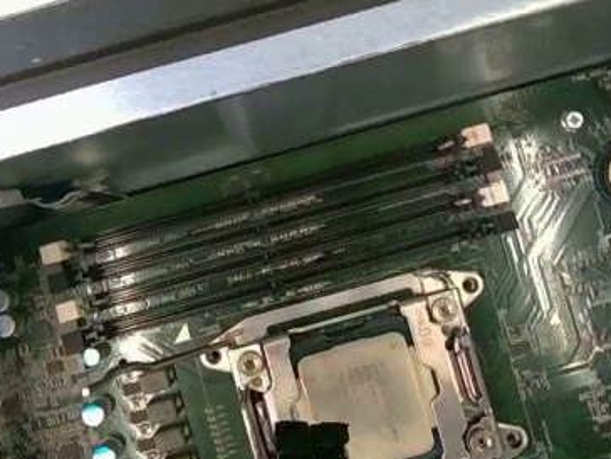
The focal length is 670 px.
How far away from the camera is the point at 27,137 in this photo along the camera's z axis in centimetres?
8.9

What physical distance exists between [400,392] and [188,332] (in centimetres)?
7.6

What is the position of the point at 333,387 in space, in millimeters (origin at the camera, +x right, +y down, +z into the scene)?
(9, 53, 231)

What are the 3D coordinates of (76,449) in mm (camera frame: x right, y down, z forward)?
(-81, 78, 234)

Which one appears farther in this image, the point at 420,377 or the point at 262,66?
the point at 420,377

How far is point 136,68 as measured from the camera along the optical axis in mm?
89

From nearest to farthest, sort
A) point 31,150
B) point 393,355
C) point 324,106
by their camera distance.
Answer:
point 31,150 → point 324,106 → point 393,355

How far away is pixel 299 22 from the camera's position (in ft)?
0.294

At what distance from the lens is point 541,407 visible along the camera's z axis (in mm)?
241

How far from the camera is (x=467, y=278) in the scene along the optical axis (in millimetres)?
241

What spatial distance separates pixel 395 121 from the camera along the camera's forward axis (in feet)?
0.774

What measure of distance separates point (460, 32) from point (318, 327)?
6.17 inches

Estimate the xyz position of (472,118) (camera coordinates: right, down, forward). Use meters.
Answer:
(0.059, -0.040, 0.240)

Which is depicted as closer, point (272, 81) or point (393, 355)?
point (272, 81)

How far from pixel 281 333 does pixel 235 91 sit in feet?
0.498

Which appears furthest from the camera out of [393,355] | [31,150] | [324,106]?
[393,355]

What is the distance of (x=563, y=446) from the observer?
0.241m

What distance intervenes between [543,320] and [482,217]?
0.142 ft

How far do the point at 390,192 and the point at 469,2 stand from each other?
14.7 centimetres

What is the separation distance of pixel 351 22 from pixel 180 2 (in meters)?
0.023

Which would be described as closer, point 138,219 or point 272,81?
point 272,81

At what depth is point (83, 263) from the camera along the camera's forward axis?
226mm

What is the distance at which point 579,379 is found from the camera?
242mm
